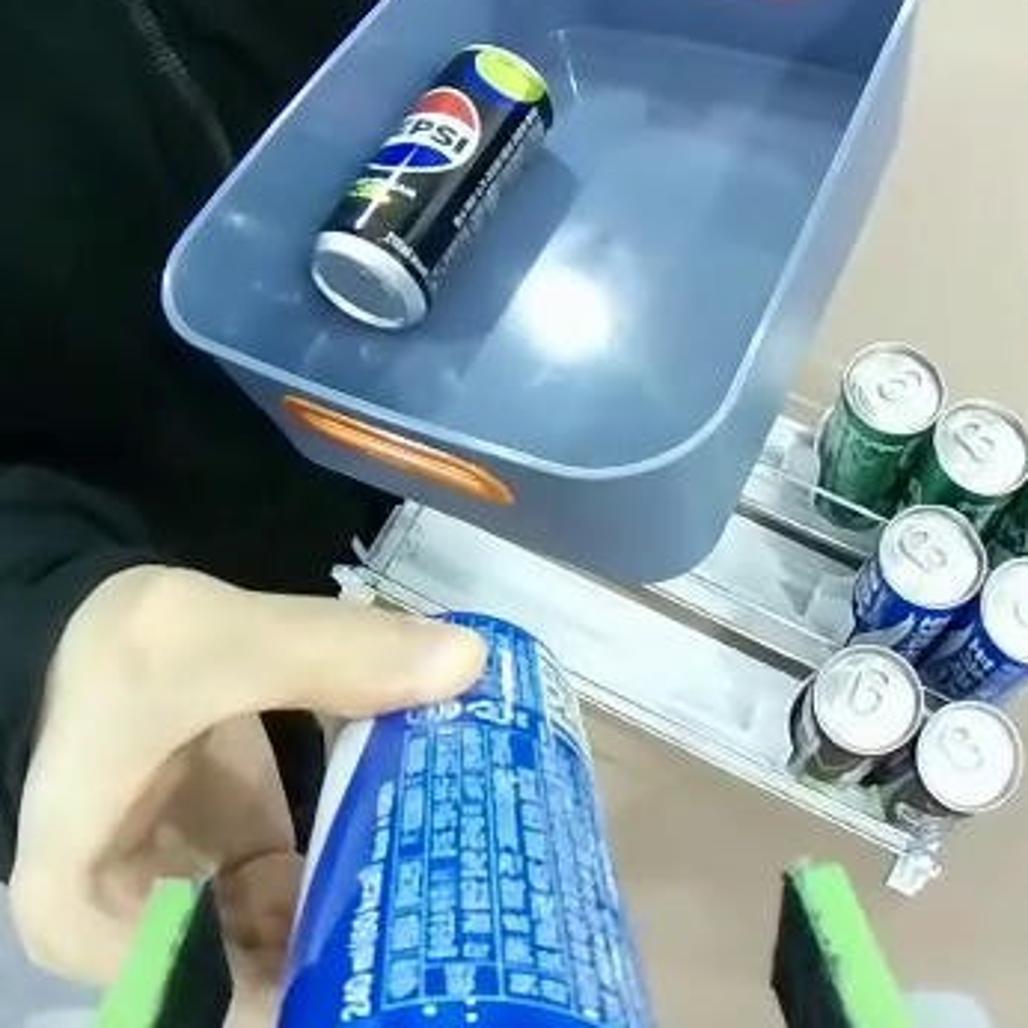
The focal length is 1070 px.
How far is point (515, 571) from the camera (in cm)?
63.8
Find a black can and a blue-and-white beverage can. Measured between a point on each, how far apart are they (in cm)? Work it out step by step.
Black can: at (432, 185), depth ≈ 38.0 cm
Blue-and-white beverage can: at (456, 952), depth ≈ 11.6 cm
Offset across the image ≈ 18.5 cm
Depth offset = 38.0 − 11.6 = 26.4 cm
Straight-line distance = √(offset across the image² + depth offset²) = √(18.5² + 26.4²) = 32.2 cm
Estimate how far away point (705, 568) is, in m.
0.62
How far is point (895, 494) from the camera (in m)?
0.56
